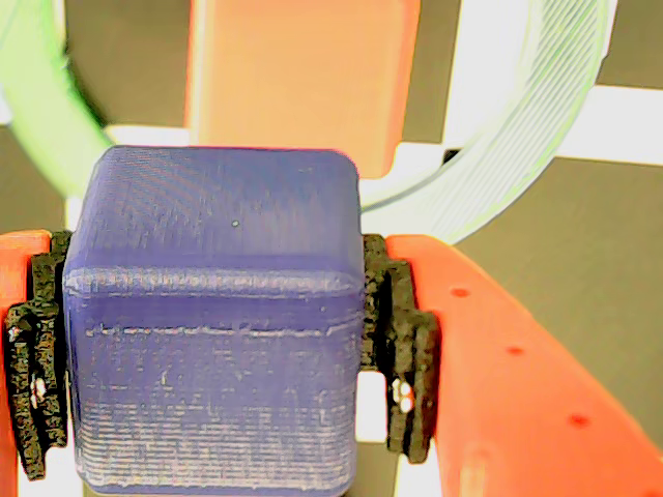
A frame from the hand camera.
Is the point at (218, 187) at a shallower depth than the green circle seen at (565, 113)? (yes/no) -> yes
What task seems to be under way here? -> Picking up or placing a block
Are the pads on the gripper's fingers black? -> Yes, they are black.
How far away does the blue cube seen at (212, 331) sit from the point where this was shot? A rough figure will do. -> 10 cm
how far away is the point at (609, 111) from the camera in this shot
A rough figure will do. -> 22 cm
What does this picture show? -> An orange gripper with black pads holds a bluish-purple block above a dark and white patterned surface, with an orange block and a green ring-shaped object beyond it.
